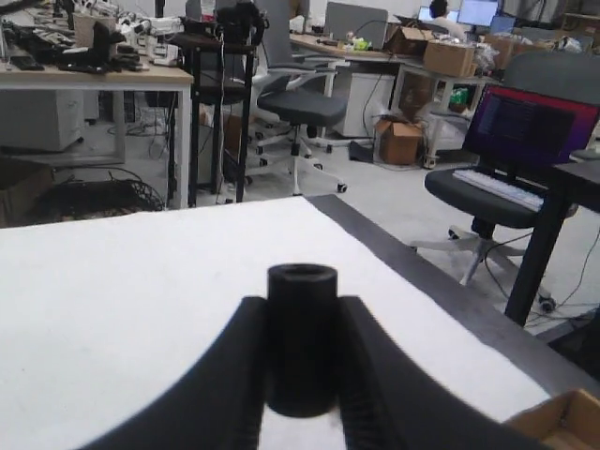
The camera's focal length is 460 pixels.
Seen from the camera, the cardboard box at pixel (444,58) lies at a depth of 316 cm.
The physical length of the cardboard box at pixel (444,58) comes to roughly 33 cm.
